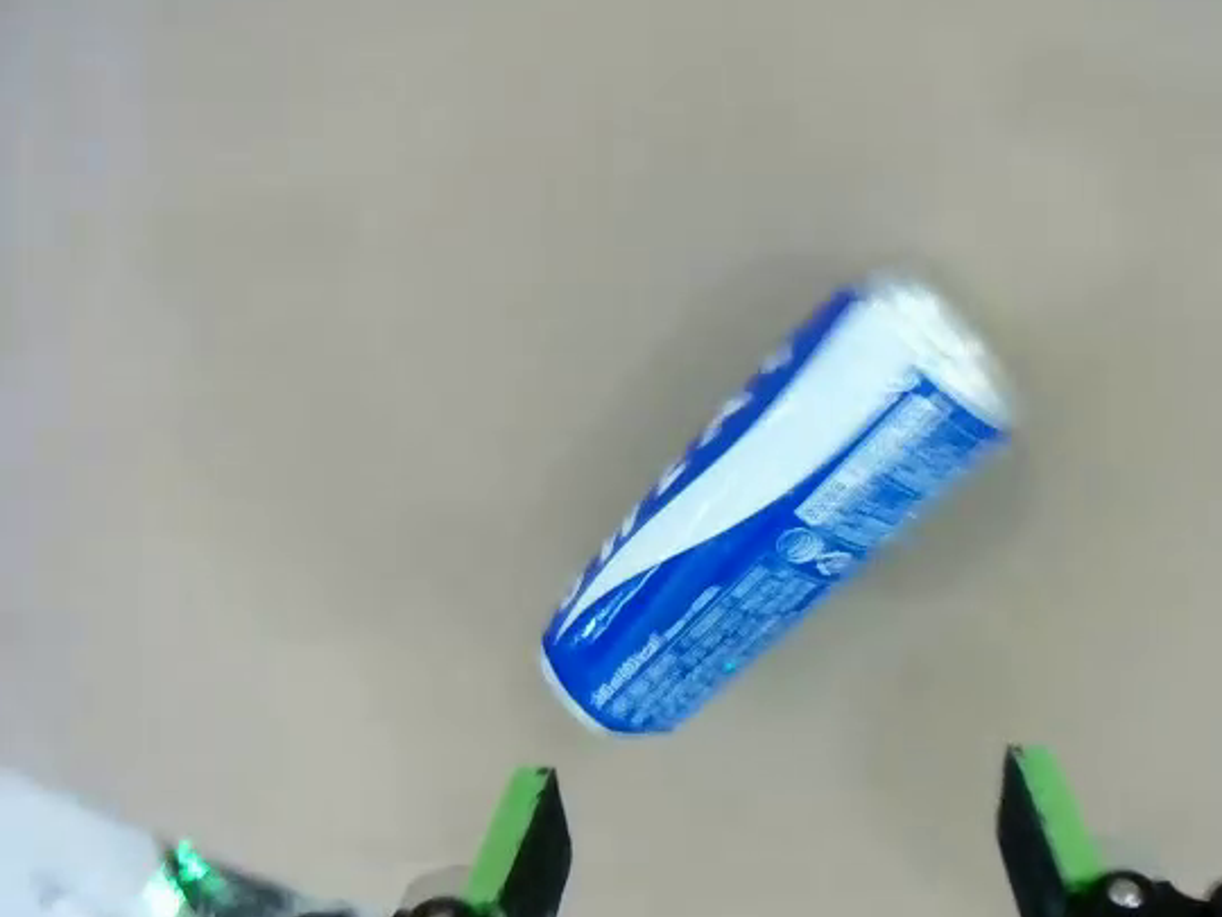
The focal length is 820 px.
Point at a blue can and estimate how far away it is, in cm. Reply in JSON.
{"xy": [881, 404], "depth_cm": 15.6}
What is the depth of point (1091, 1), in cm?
14.5
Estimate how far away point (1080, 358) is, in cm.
18.0
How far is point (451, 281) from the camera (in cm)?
21.0
